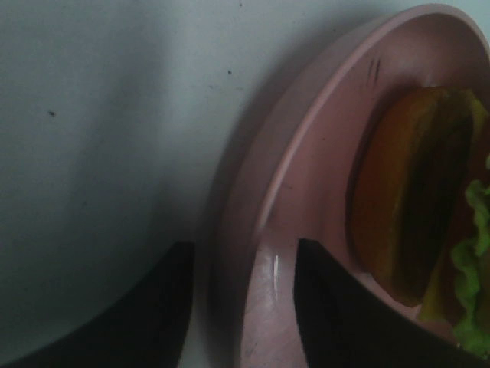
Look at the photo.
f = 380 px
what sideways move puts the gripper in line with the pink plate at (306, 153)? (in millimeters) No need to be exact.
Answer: 24 millimetres to the right
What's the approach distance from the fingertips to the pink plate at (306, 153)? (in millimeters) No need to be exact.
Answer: 38 millimetres
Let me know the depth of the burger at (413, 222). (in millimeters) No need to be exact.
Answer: 151 millimetres
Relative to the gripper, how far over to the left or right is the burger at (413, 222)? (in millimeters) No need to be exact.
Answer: 67 millimetres to the right
